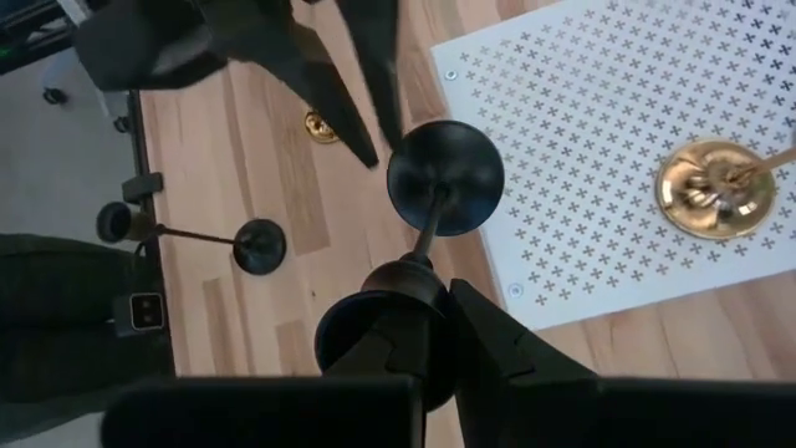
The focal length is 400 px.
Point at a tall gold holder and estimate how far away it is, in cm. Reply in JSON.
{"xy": [714, 200], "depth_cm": 25.0}
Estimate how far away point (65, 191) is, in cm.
169.1
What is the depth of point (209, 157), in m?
0.53
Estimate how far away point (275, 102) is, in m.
0.53
